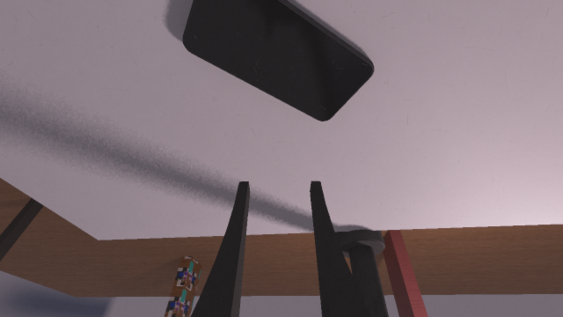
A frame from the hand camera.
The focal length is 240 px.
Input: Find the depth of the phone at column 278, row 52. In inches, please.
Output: 8.0
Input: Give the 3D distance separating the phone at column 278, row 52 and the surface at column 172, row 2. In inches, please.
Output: 3.4
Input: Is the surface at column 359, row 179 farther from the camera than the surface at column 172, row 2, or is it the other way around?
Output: surface at column 359, row 179
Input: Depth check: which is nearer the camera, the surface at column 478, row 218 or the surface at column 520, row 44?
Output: surface at column 520, row 44
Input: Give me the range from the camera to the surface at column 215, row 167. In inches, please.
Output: 12.9
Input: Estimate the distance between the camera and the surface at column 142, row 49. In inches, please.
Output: 8.4
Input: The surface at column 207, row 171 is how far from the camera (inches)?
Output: 13.1
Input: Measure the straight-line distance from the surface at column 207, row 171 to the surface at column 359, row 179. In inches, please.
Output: 8.2
